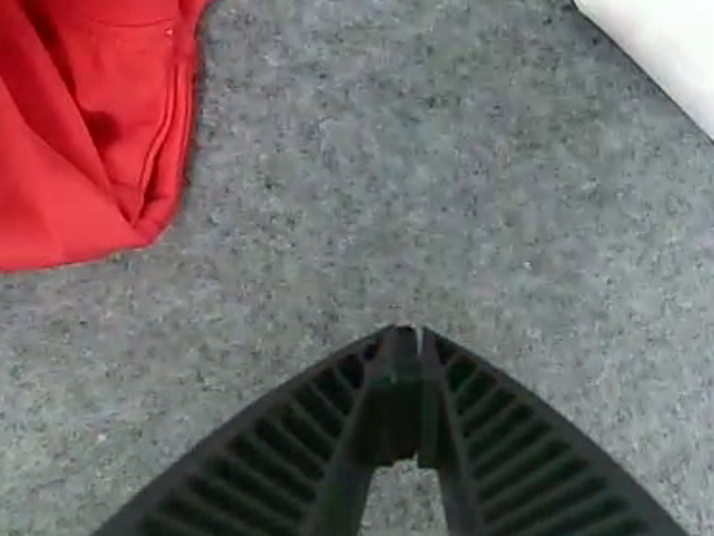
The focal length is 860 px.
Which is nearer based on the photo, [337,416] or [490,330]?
[337,416]

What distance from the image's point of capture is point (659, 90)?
26.8cm

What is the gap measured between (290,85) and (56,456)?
12.6 centimetres

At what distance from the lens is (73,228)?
0.25 m

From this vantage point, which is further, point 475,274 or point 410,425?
point 475,274

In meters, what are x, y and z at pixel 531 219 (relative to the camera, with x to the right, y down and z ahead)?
(0.055, -0.015, 0.268)

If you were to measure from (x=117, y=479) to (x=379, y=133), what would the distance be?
0.415 ft

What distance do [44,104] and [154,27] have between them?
3.5 centimetres

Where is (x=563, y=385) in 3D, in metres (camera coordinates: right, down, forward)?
(0.065, 0.037, 0.270)

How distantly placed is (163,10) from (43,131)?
0.151 feet

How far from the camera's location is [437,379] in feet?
0.40

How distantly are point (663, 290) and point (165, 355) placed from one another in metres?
0.15

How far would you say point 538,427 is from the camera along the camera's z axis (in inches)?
4.29

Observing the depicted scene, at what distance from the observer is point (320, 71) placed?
0.26 meters

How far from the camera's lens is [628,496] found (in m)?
0.10

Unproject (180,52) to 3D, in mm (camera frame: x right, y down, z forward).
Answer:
(-50, -62, 252)

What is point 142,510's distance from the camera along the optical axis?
0.313 feet

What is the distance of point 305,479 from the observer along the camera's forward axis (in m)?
0.10

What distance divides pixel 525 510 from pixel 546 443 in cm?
1.2

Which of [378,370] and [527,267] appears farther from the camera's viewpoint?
[527,267]

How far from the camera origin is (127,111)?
251 millimetres
